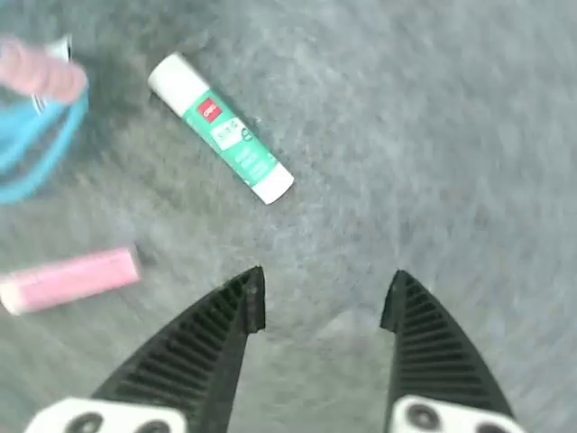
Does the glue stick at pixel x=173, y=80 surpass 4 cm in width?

No.

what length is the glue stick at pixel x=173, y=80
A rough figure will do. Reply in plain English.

Approximately 9 cm.

